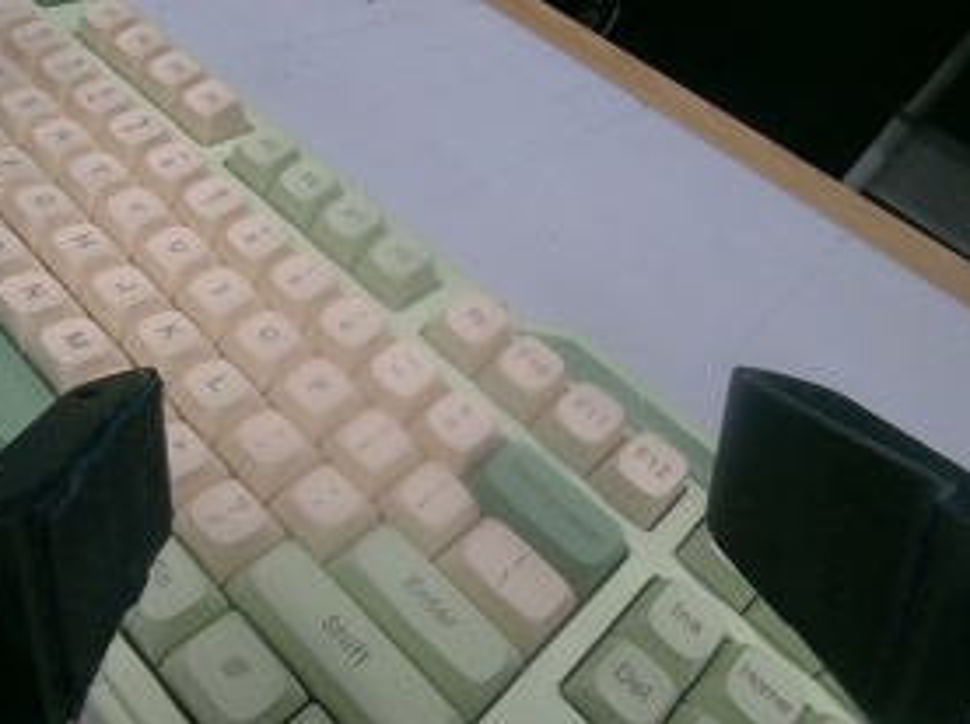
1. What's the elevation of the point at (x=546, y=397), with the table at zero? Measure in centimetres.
3.6 cm
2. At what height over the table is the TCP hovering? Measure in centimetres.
8.2 cm
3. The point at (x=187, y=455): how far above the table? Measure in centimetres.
3.0 cm
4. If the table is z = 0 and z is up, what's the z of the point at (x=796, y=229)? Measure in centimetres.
0.0 cm
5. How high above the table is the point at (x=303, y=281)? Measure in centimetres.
3.4 cm
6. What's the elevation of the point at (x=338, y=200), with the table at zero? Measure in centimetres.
3.9 cm
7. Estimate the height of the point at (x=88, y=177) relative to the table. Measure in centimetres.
3.1 cm
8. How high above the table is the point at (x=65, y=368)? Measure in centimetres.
2.9 cm
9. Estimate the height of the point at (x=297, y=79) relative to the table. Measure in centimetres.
0.0 cm
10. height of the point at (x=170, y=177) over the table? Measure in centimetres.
3.4 cm
